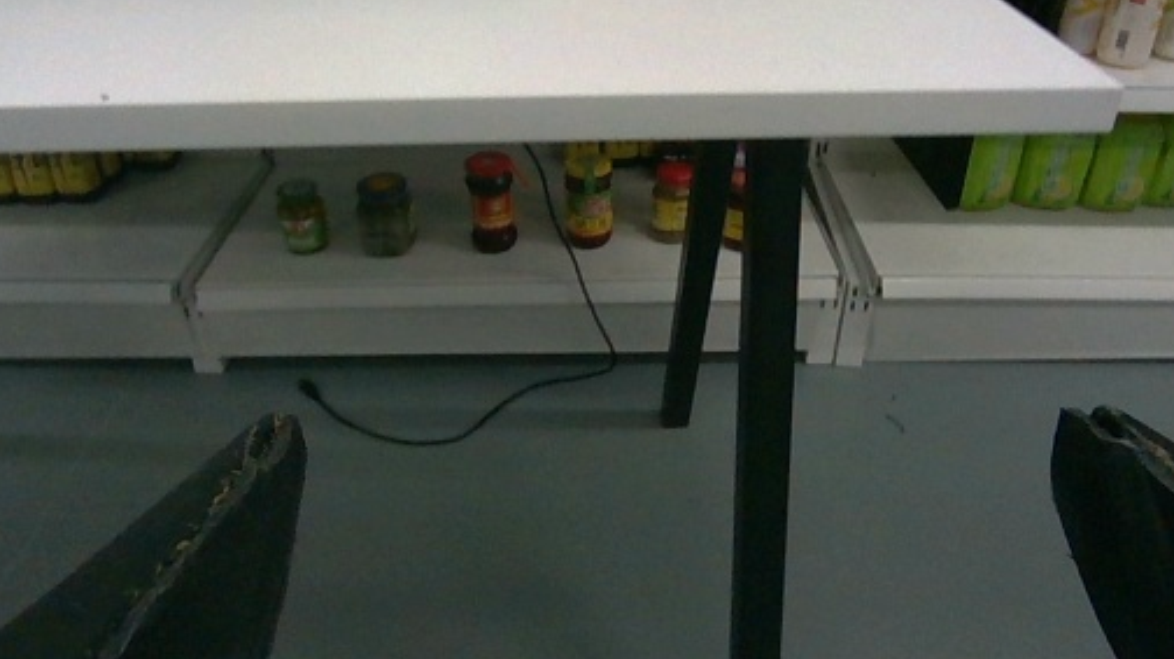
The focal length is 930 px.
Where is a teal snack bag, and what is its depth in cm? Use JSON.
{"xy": [1126, 154], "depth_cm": 138.8}
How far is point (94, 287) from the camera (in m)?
1.281
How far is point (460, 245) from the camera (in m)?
1.364
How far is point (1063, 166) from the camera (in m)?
1.403
